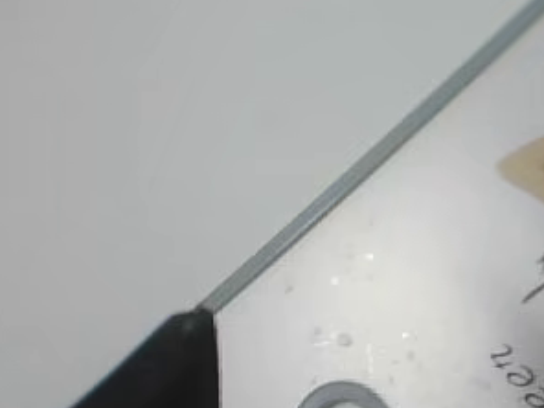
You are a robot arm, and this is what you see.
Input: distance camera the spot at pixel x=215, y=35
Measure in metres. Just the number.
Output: 0.384
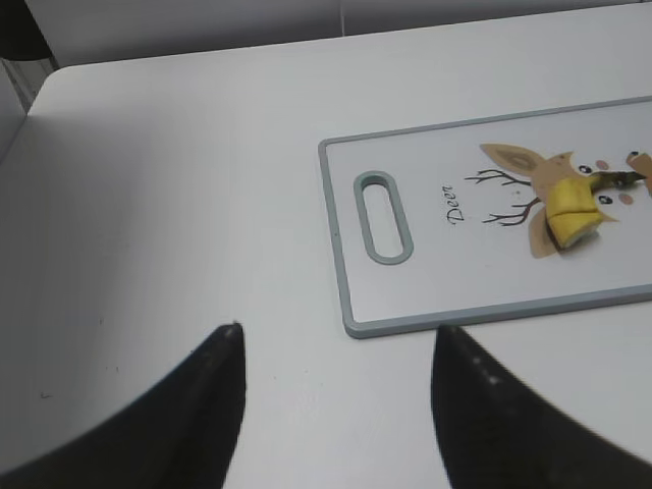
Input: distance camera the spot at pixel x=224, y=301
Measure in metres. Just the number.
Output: 0.403
